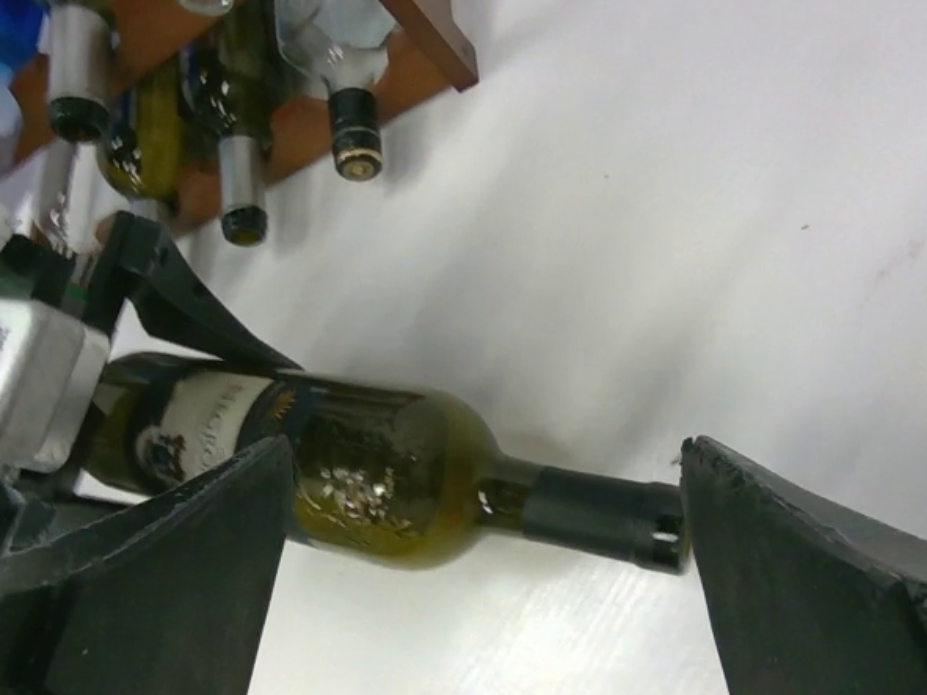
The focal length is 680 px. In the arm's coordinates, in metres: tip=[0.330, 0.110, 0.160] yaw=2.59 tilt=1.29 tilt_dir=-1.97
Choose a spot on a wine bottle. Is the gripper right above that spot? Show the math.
Wine bottle: at (410, 480)
Where the gripper would land: (620, 512)
Offset right in the image: about -0.071 m
Offset up in the image: about 0.014 m
Image right, in the arm's axes = (cos(yaw), sin(yaw)) = (cos(2.59), sin(2.59)) = (-0.852, 0.524)
Image up, in the arm's axes = (-sin(yaw), cos(yaw)) = (-0.524, -0.852)
Move = offset right * image right + offset up * image up = -0.071 * (-0.852, 0.524) + 0.014 * (-0.524, -0.852) = (0.053, -0.049) m
Goal = tip + move = (0.330, 0.110) + (0.053, -0.049) = (0.383, 0.061) m
Length of the move = sqrt(0.053^2 + (-0.049)^2) = 0.072 m
Lined up (within 0.02 m)? 0.072 >= 0.02, so no
